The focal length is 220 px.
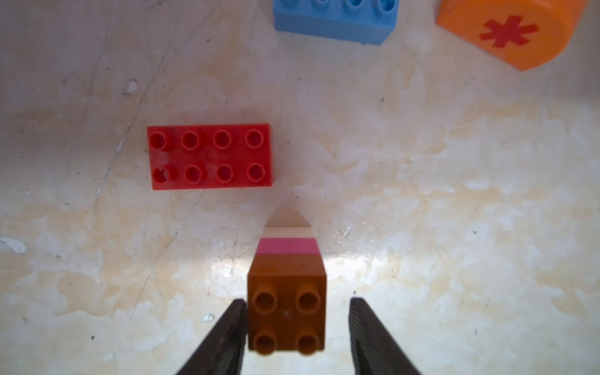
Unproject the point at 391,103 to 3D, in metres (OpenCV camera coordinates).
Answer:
(0.056, -0.048, 0.138)

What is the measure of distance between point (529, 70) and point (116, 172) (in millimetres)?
260

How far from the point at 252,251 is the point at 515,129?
18.3 centimetres

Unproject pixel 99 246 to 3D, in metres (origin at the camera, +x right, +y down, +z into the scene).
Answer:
(-0.126, 0.035, 0.139)

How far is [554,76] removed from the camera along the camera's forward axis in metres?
0.142

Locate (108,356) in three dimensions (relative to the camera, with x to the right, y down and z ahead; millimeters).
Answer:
(-128, 105, 149)

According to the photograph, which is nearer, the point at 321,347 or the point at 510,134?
the point at 321,347

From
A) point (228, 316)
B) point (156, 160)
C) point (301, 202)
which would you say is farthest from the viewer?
point (301, 202)

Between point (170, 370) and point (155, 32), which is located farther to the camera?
point (170, 370)

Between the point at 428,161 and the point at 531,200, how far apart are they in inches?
2.98

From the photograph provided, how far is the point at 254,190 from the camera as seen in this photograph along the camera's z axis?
140 mm

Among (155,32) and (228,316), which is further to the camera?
(155,32)

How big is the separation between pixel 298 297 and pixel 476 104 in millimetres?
152

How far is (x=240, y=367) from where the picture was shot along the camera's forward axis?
0.089 m

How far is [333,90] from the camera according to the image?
0.444 ft

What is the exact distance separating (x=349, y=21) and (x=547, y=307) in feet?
0.735

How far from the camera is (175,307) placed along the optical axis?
14.7 centimetres

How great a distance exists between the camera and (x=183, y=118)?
0.435 feet

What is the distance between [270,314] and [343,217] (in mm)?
79

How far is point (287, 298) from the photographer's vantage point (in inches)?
3.26

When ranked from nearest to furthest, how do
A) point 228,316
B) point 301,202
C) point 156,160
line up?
point 228,316, point 156,160, point 301,202

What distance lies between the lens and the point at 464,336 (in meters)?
0.161

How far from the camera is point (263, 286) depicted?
8.1 cm
